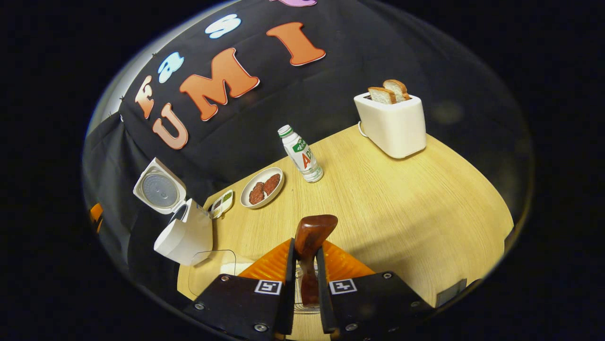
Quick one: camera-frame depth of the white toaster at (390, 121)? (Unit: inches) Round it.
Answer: 10 inches
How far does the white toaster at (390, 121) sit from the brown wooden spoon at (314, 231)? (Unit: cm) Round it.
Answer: 29 centimetres
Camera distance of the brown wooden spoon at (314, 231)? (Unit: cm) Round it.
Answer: 10 centimetres
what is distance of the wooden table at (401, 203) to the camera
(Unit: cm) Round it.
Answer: 25 centimetres
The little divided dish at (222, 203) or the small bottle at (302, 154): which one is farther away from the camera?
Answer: The little divided dish
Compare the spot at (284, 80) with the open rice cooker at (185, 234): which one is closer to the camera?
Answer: The open rice cooker at (185, 234)
